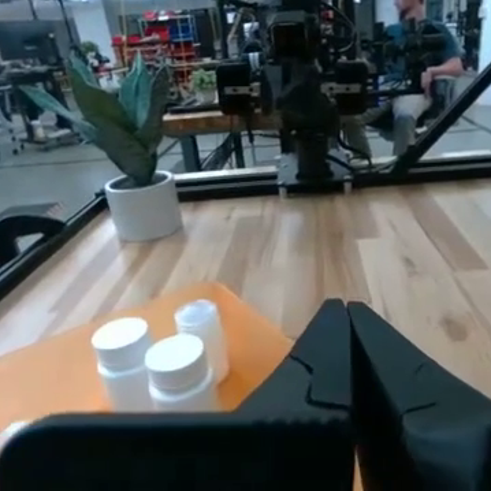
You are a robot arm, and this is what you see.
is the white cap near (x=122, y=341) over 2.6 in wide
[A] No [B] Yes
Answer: [A] No
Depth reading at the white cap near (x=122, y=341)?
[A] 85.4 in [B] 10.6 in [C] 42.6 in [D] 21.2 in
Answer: [B] 10.6 in
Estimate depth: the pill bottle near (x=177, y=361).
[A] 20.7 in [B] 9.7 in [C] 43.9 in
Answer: [B] 9.7 in
